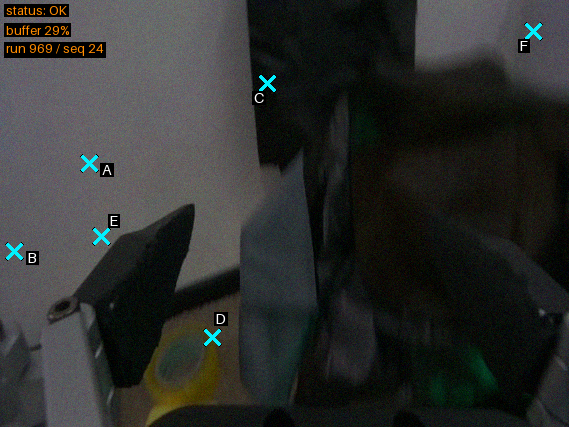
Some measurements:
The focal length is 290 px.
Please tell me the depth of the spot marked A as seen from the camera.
About 19 inches

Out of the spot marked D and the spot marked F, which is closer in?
The spot marked D

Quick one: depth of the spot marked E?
About 21 inches

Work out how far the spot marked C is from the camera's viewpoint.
About 19 inches

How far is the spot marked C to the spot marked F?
About 25 inches

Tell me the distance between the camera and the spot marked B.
About 19 inches

